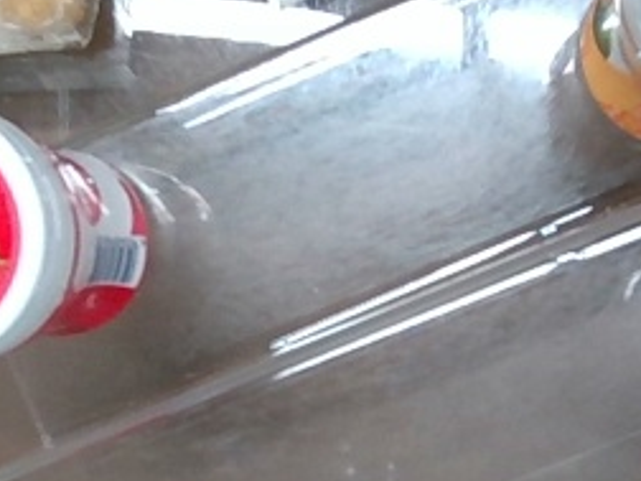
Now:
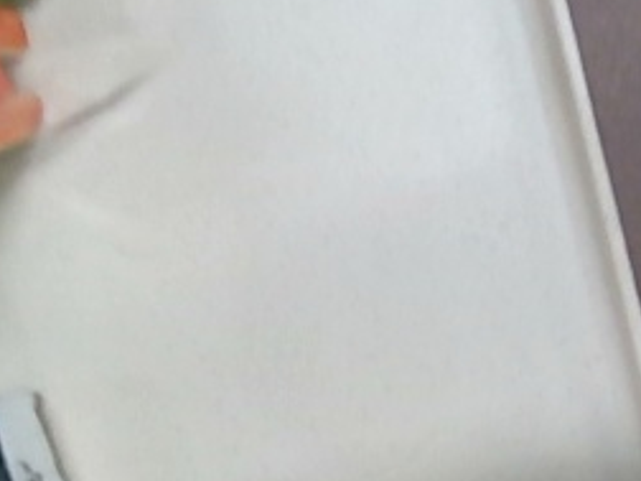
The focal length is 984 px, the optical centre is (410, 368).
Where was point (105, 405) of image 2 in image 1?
out of view
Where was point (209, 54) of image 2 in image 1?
out of view
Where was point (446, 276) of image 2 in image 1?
out of view
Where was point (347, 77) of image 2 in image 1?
out of view
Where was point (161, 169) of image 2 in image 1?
out of view
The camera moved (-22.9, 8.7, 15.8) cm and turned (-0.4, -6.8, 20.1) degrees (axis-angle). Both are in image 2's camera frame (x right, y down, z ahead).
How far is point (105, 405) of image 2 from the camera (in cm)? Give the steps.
In image 1: out of view, so can't triangulate
Depth: about 25.4 cm
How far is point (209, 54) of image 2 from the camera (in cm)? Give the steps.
In image 1: out of view, so can't triangulate
Depth: about 24.1 cm
